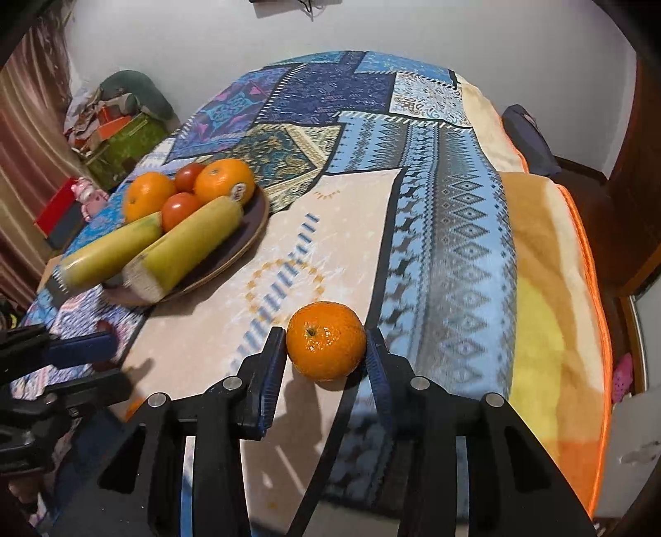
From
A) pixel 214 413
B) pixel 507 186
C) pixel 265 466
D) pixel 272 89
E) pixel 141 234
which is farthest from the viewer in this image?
pixel 272 89

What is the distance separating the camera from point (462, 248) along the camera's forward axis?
0.138 m

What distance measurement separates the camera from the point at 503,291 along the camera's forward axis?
0.119 m

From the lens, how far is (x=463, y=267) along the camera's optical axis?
0.441ft

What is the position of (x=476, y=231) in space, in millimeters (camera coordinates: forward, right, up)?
(138, 96, 27)

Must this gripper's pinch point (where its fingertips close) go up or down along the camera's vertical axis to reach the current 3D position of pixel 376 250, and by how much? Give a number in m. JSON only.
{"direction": "up", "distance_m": 0.052}

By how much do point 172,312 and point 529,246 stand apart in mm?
257

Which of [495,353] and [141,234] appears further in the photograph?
[141,234]

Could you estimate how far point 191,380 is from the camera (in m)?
0.138

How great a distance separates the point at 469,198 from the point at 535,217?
0.169 ft

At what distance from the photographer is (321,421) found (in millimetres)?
117

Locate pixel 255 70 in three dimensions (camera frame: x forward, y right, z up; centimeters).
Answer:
(44.1, -15.9, 47.7)

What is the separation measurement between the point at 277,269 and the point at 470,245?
0.132 meters

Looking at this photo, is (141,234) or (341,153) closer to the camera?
(141,234)

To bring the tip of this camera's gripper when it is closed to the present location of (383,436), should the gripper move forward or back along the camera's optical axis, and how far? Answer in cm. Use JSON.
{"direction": "back", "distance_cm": 2.4}

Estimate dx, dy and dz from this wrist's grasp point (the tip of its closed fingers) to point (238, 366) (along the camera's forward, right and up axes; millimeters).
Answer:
(12, -52, -19)

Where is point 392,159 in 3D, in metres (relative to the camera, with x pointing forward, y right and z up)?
(0.250, 0.075, 0.123)

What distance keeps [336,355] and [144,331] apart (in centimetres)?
16.2

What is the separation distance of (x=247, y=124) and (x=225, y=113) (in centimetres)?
10.2

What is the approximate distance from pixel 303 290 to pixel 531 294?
14.7 cm

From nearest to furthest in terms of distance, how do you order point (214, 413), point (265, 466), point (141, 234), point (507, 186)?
point (214, 413)
point (265, 466)
point (507, 186)
point (141, 234)

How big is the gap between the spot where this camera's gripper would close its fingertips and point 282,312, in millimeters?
43

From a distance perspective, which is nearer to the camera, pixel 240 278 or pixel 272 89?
pixel 240 278

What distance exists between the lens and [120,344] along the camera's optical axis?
6.16 inches

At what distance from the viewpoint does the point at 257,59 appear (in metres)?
0.933

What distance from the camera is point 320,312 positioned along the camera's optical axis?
0.108m

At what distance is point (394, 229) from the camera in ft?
0.547
